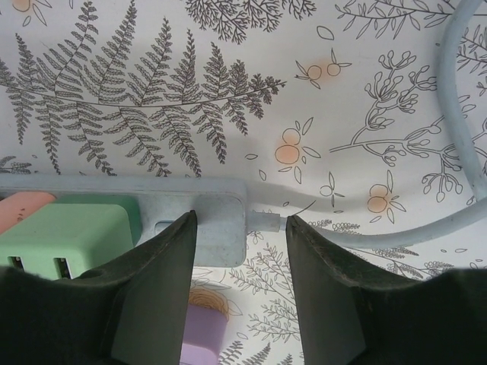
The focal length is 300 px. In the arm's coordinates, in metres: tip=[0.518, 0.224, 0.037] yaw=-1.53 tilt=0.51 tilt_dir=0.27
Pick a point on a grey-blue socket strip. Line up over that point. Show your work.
Grey-blue socket strip: pixel (221, 220)
Where the gripper would land: (242, 217)
Error right in the image ≈ -0.011 m
Error up in the image ≈ -0.003 m
Image right, in the arm's axes = (cos(yaw), sin(yaw)) = (cos(-1.53), sin(-1.53)) = (0.041, -0.999)
Image up, in the arm's axes = (-sin(yaw), cos(yaw)) = (0.999, 0.041)
Move = error right · image right + error up · image up = -0.011 · (0.041, -0.999) + (-0.003) · (0.999, 0.041) = (-0.003, 0.011) m
Target = tip + move = (0.518, 0.224) + (-0.003, 0.011) = (0.515, 0.235) m
Length of the move = √((-0.003)² + 0.011²) = 0.011 m
Lined up before moving (within 0.02 m)? 0.011 < 0.02, so yes
